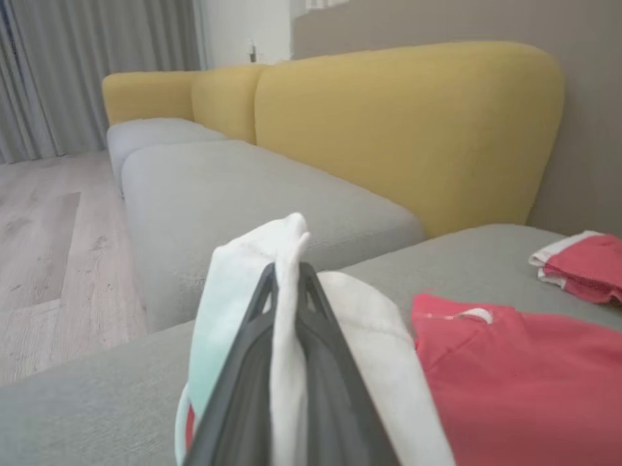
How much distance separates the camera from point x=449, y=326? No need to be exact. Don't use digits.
Twenty-eight centimetres.

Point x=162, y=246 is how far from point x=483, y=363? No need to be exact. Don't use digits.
Fifty centimetres.

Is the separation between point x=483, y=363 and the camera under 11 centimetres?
No.

